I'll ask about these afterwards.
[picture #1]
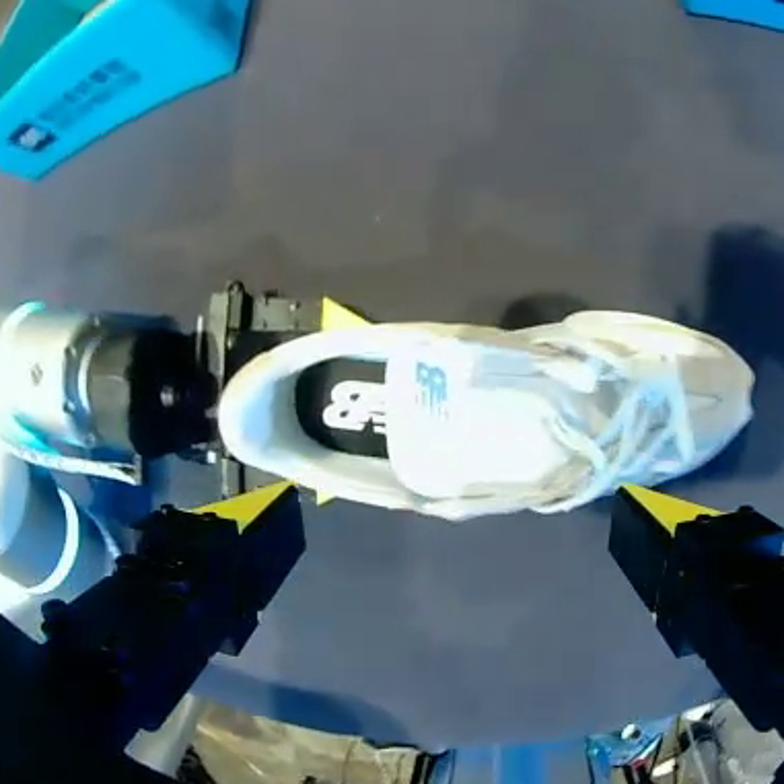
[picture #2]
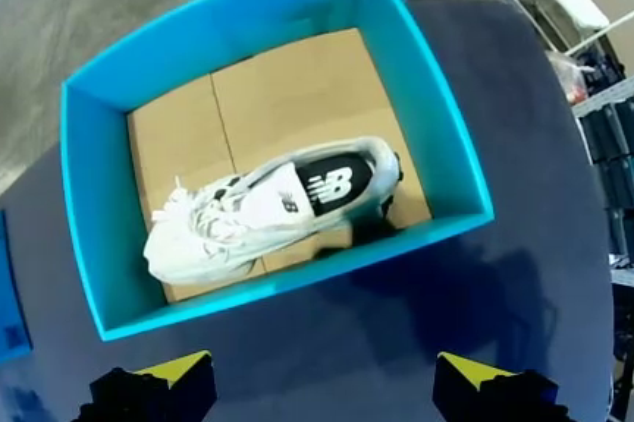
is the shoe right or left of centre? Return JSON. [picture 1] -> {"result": "right"}
